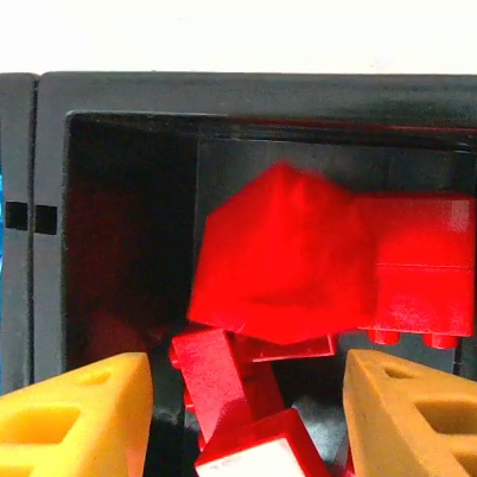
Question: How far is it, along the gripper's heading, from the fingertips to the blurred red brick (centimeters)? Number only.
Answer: 4.7

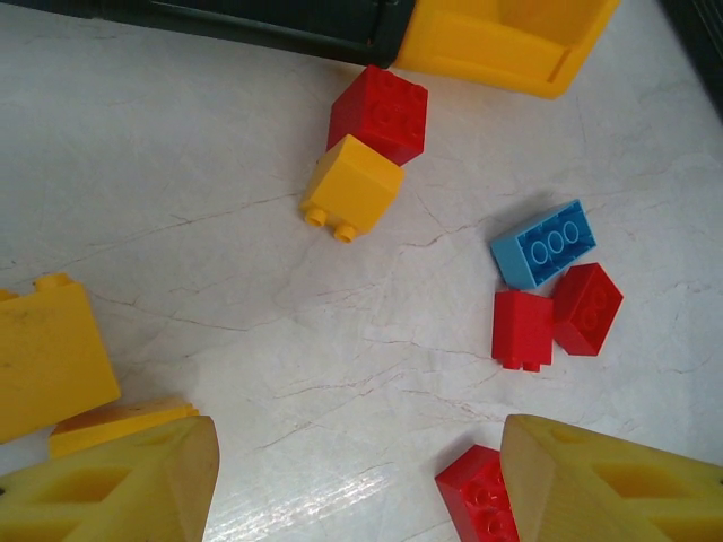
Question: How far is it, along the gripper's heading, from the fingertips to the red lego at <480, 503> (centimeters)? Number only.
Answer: 7.1

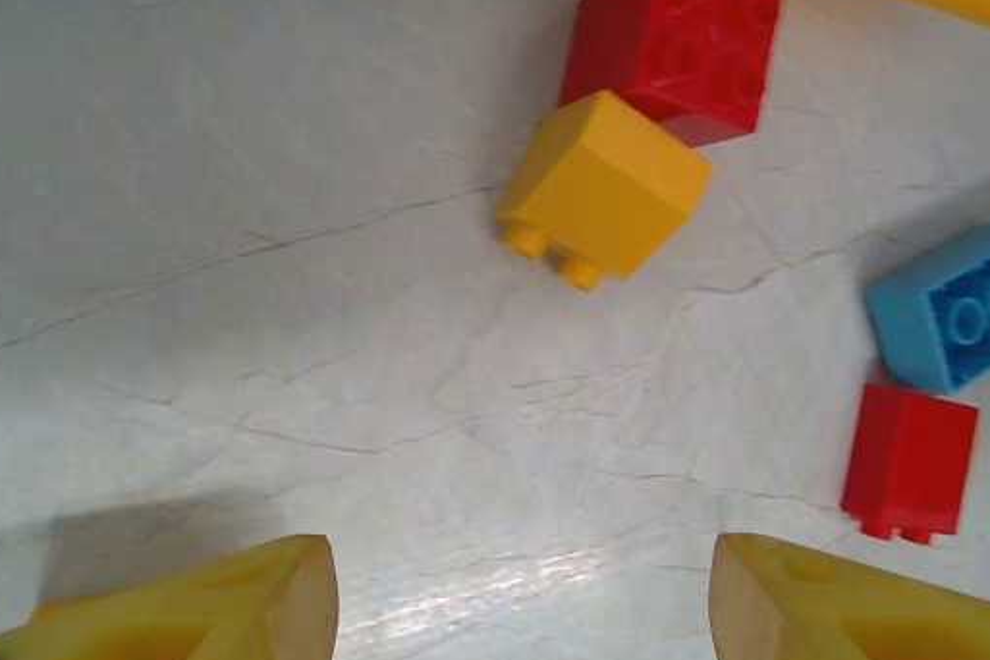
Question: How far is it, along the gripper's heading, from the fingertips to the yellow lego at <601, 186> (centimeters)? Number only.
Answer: 8.5

